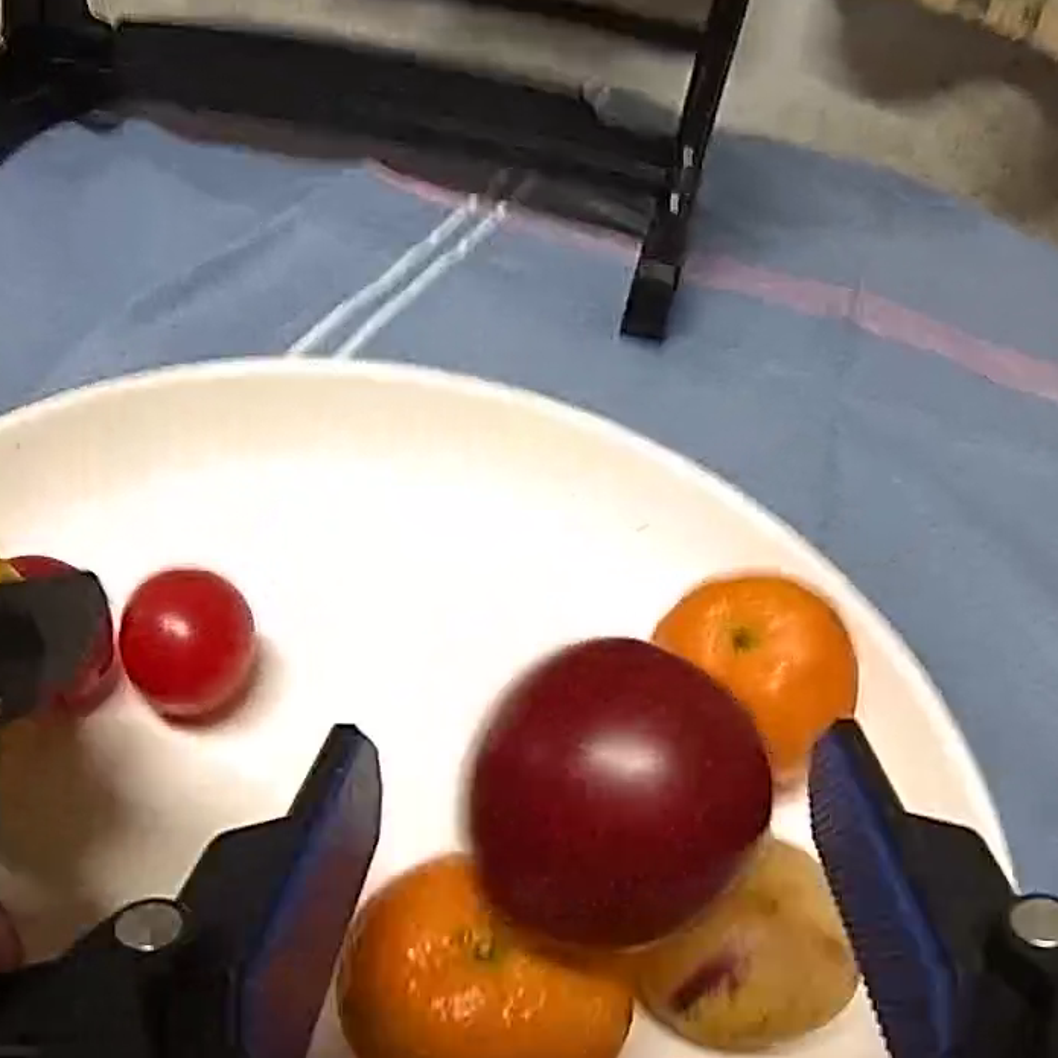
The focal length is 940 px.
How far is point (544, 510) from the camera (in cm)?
22.5
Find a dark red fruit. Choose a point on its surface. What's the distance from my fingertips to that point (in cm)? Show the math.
Where the fingertips would meet: pixel (606, 764), depth ≈ 12.9 cm
Dark red fruit: pixel (620, 790), depth ≈ 10.5 cm
Forward = object depth − fingertip depth = 10.5 − 12.9 = -2.4 cm
Right of the fingertips ≈ 0.1 cm
Down from the fingertips ≈ -0.4 cm
Total distance = √(forward² + right² + down²) = √((-2.4)² + 0.1² + (-0.4)²) = 2.4 cm
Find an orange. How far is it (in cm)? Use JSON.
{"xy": [483, 996], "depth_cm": 11.6}
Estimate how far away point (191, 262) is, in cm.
31.1
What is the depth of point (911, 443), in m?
0.309
